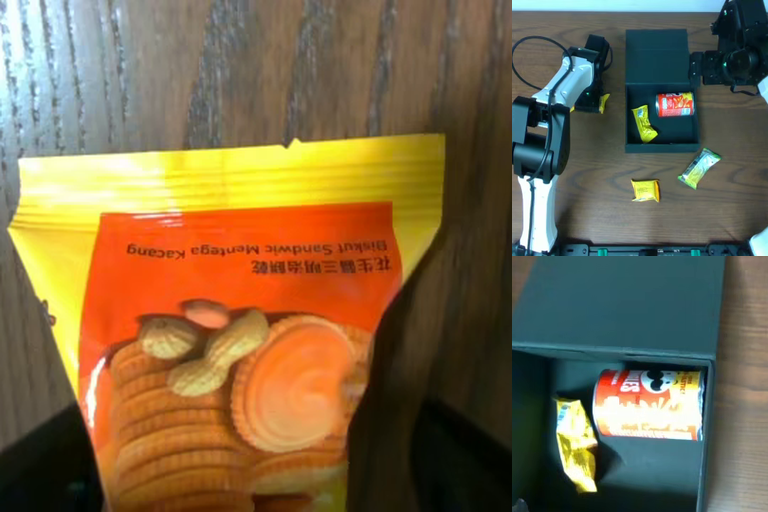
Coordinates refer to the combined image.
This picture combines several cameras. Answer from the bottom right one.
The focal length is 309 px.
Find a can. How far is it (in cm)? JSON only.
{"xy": [649, 403], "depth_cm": 27.8}
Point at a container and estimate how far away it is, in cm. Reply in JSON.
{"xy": [517, 420], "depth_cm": 30.6}
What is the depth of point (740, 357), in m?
0.333
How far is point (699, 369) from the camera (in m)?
0.298
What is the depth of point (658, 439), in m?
0.348
